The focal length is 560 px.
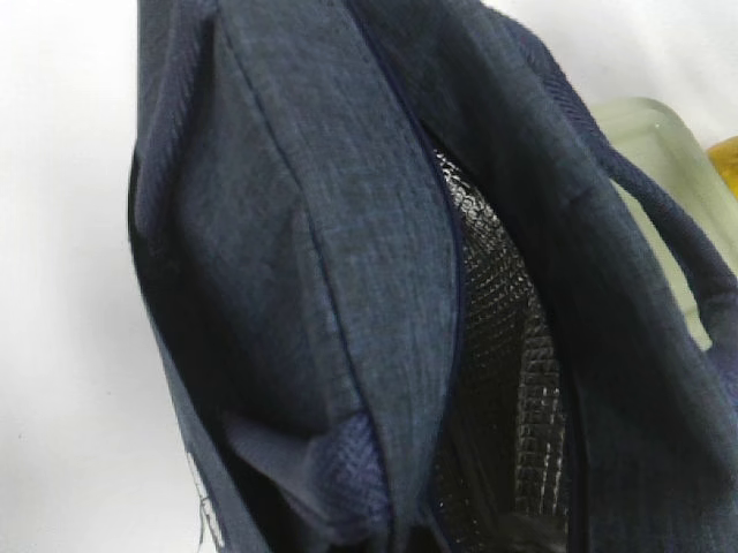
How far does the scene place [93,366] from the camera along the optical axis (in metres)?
0.246

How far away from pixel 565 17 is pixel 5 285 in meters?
0.319

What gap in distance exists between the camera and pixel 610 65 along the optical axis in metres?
0.331

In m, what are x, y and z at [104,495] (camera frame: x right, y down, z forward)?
(-0.112, 0.098, 0.238)

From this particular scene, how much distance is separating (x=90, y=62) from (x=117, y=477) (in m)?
0.187

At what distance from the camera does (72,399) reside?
243 mm

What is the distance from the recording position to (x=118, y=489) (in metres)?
0.239

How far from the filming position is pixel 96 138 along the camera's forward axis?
0.861 ft

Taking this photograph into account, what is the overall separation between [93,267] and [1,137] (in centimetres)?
7.3

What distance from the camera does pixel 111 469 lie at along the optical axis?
240 mm

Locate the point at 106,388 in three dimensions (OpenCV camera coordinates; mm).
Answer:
(-114, 55, 245)

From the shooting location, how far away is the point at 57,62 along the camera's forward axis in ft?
0.872

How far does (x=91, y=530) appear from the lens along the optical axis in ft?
0.770
